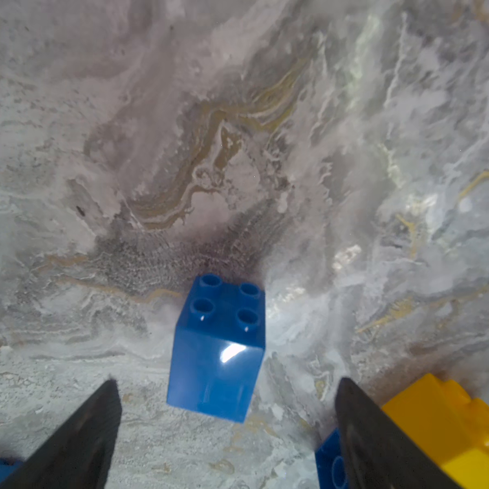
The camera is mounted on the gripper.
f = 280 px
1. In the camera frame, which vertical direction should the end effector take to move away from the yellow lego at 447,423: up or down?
up
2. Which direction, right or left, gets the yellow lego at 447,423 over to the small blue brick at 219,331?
left
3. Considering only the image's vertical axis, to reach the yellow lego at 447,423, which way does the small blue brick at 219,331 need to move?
down
